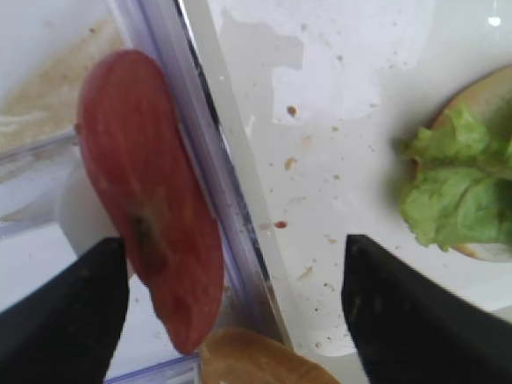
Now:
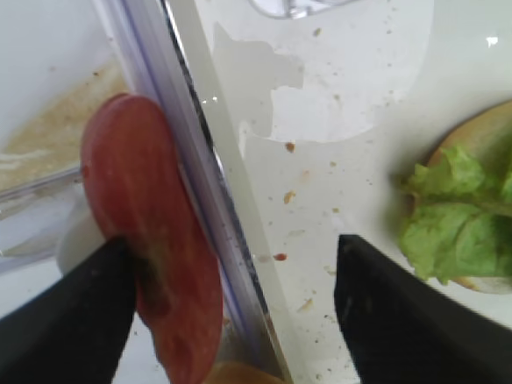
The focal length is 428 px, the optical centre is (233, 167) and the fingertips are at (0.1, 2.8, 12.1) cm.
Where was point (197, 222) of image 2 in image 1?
[197, 183]
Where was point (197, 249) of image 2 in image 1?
[197, 210]
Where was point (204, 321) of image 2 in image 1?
[205, 280]
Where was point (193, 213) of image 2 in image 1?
[193, 174]
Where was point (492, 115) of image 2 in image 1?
[498, 78]
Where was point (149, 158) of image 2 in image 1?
[144, 114]
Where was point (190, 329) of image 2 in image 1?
[190, 286]
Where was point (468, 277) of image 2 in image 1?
[469, 244]
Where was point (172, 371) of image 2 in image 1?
[171, 327]
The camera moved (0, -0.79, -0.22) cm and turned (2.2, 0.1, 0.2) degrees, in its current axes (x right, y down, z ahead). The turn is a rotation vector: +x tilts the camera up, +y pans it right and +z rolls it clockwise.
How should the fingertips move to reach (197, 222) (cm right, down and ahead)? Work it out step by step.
Same point in image 1: (197, 183)
Lens distortion: small
Corrected for the turn = (197, 183) rotated by (-2.2, -0.1, -0.2) degrees = (196, 200)
Shift in y = 200 − 222 = -22 px
Pixels from centre = 200 − 167 = 33 px
Depth = (focal length × move down − pixels from centre × move ahead) / shift = (428 × (-0.79) − 33 × (-0.22)) / (-22) = (-338.12 − (-7.26)) / (-22) = -330.86 / (-22) = 15.0 cm
Right of the camera = (x − centre x) × depth / focal length = (197 − 233) × 15.0 / 428 = -1.3 cm
Down from the camera = (y − centre y) × depth / focal length = (222 − 167) × 15.0 / 428 = 1.9 cm
From the fingertips = (right, down, depth) − fingertips = (-1.3, 1.9, 15.0) − (0.1, 2.8, 12.1) = (-1.4, -0.9, 2.9) cm
Between the fingers? no
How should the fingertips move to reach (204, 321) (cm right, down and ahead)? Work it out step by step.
Same point in image 1: (205, 280)
Lens distortion: small
Corrected for the turn = (205, 280) rotated by (-2.2, -0.1, -0.2) degrees = (204, 298)
Shift in y = 298 − 321 = -23 px
Pixels from centre = 298 − 167 = 131 px
Depth = (focal length × move down − pixels from centre × move ahead) / shift = (428 × (-0.79) − 131 × (-0.22)) / (-23) = (-338.12 − (-28.82)) / (-23) = -309.3 / (-23) = 13.4 cm
Right of the camera = (x − centre x) × depth / focal length = (204 − 233) × 13.4 / 428 = -0.9 cm
Down from the camera = (y − centre y) × depth / focal length = (321 − 167) × 13.4 / 428 = 4.8 cm
From the fingertips = (right, down, depth) − fingertips = (-0.9, 4.8, 13.4) − (0.1, 2.8, 12.1) = (-1.0, 2.0, 1.3) cm
Between the fingers? no
